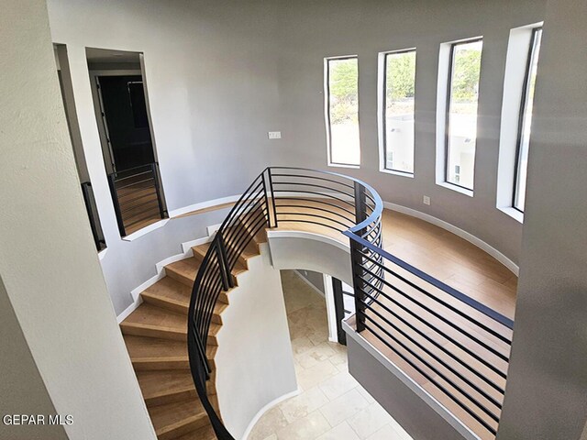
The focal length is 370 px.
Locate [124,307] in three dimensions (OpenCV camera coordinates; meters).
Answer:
(-2.13, 1.10, 4.71)

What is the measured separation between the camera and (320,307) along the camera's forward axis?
793 cm

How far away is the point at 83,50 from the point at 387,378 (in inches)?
175

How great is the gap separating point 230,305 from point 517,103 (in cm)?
383

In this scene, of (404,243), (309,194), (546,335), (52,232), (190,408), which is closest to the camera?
(52,232)

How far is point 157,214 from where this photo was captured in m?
5.59

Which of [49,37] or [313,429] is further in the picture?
[313,429]

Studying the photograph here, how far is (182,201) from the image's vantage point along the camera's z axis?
5.75 meters

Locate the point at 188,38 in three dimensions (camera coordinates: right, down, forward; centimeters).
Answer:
(-151, -260, 536)

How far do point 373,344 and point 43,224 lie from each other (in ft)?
8.39

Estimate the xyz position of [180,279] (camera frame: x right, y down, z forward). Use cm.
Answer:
(-158, 83, 522)

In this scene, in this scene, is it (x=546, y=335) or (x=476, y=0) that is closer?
(x=546, y=335)

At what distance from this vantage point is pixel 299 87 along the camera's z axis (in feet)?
20.0

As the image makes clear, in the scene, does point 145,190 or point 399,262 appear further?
point 145,190

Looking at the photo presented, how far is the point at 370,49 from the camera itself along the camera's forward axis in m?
5.28

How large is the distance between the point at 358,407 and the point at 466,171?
3.64 metres

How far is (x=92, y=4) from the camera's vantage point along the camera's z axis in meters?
4.12

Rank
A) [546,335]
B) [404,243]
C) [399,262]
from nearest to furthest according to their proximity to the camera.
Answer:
[546,335]
[399,262]
[404,243]

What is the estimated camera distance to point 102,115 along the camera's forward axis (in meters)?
6.90

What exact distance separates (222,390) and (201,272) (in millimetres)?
1484

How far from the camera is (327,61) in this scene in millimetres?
5875

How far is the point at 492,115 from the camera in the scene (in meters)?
3.89

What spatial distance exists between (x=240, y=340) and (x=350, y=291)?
122 inches
